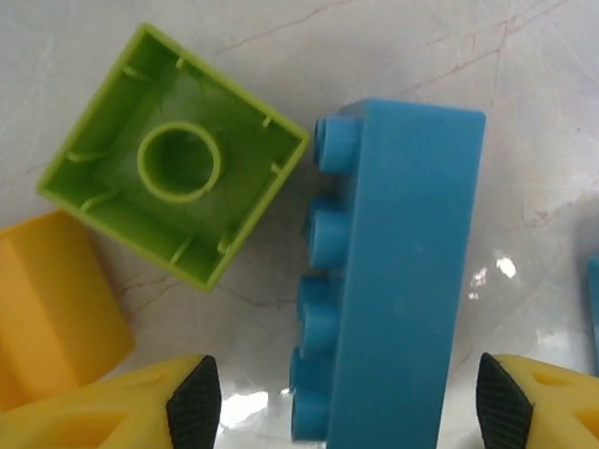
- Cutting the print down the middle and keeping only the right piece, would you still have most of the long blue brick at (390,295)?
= yes
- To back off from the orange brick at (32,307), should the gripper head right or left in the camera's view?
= right
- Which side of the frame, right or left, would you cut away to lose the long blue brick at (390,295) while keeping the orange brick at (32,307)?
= right
